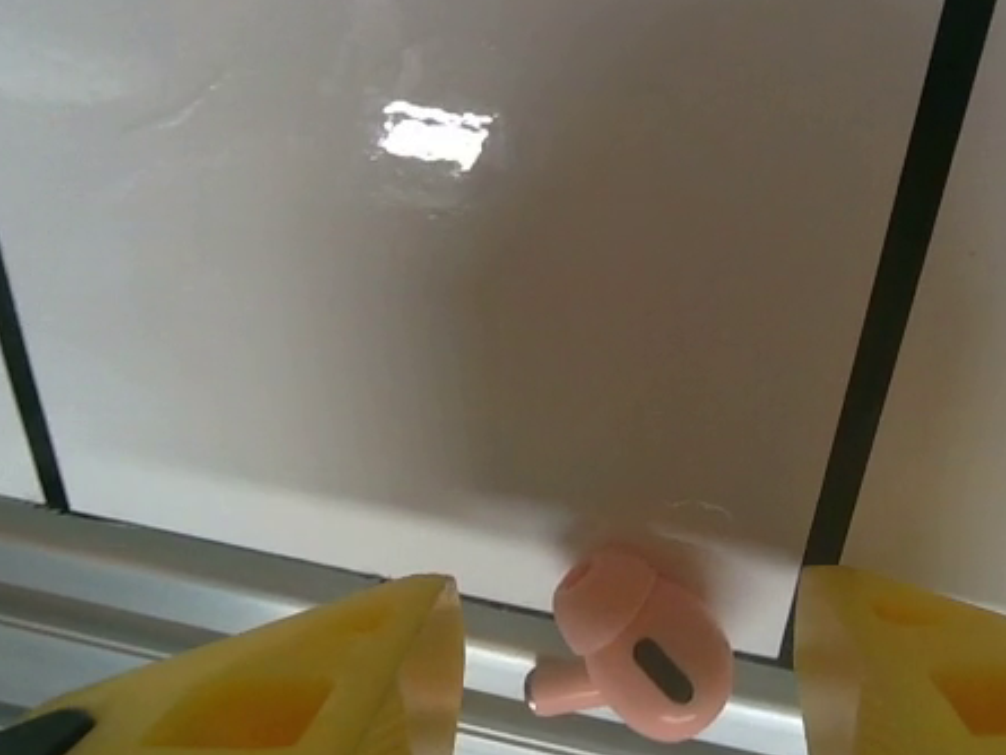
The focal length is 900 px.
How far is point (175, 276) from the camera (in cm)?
9.9
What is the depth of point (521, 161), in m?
0.085
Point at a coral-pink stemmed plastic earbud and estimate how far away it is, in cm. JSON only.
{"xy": [656, 658], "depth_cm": 9.7}
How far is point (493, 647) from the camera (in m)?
0.116
